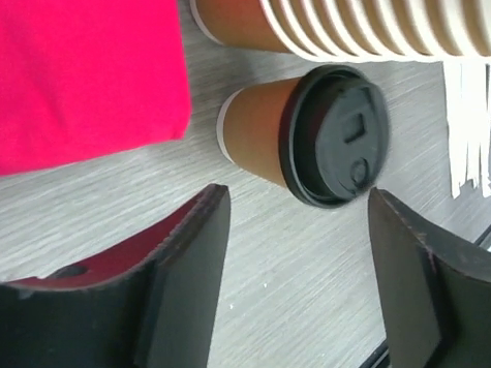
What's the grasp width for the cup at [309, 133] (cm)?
I'd put it at 10.6 cm.
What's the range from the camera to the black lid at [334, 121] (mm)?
Estimated at 224 mm.
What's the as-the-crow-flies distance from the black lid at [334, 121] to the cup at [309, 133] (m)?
Roughly 0.016 m in a straight line.
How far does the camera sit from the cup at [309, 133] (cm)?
Around 21.9 cm.
